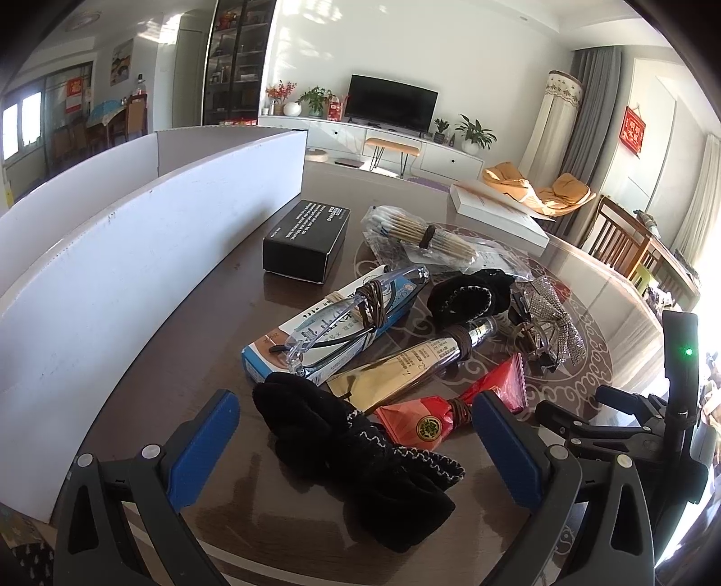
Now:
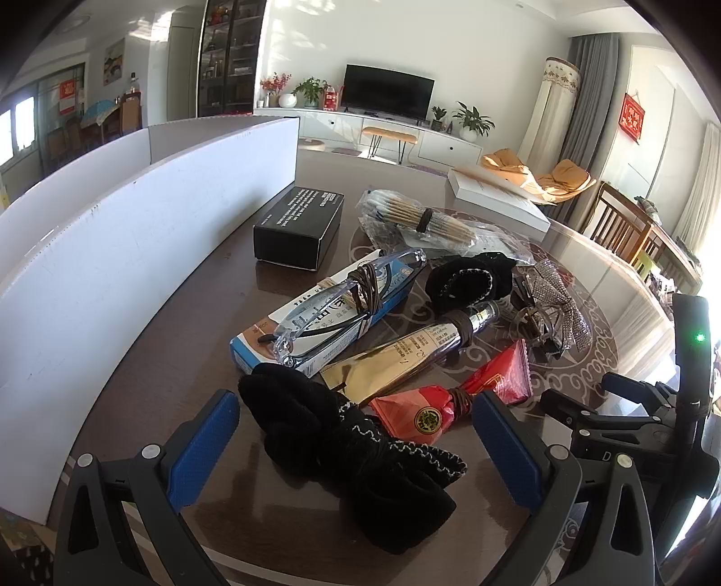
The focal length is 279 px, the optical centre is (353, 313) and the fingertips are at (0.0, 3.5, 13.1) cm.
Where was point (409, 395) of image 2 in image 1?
[412, 405]
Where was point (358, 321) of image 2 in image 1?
[364, 334]
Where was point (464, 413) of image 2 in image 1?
[463, 422]
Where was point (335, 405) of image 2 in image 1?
[344, 412]
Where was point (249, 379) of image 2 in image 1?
[263, 387]
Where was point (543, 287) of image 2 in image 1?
[539, 303]
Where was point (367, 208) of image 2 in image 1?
[372, 224]
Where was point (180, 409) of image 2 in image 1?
[190, 413]
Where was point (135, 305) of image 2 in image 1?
[148, 310]
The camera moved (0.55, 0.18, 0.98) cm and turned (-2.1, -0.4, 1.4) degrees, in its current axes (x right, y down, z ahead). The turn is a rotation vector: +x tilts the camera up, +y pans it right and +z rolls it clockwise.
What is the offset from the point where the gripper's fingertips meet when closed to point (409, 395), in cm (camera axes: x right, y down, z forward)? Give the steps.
Same point in image 1: (412, 405)
Lens distortion: small
Corrected for the turn = (412, 405) rotated by (2.1, 0.4, -1.4) degrees = (415, 392)
Parallax in x = 415 - 409 = 6 px, too small to triangulate
Depth by eye ≈ 14.1 cm
Right of the camera ≈ 3.0 cm
Down from the camera ≈ 4.3 cm
From the fingertips = (right, down, depth) - fingertips = (3.0, 4.3, 14.1) - (0.0, 3.5, 13.1) = (3.0, 0.8, 1.0) cm
Between the fingers? maybe
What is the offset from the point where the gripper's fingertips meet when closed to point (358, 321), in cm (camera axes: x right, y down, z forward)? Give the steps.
Same point in image 1: (364, 334)
Lens distortion: small
Corrected for the turn = (364, 334) rotated by (2.1, 0.4, -1.4) degrees = (366, 323)
Parallax in x = 366 - 358 = 8 px, too small to triangulate
Depth by eye ≈ 16.4 cm
Right of the camera = (x - centre x) * depth / focal length = (358 - 353) * 16.4 / 279 = 0.3 cm
Down from the camera = (y - centre y) * depth / focal length = (321 - 313) * 16.4 / 279 = 0.5 cm
From the fingertips = (right, down, depth) - fingertips = (0.3, 0.5, 16.4) - (0.0, 3.5, 13.1) = (0.3, -3.0, 3.3) cm
Between the fingers? no
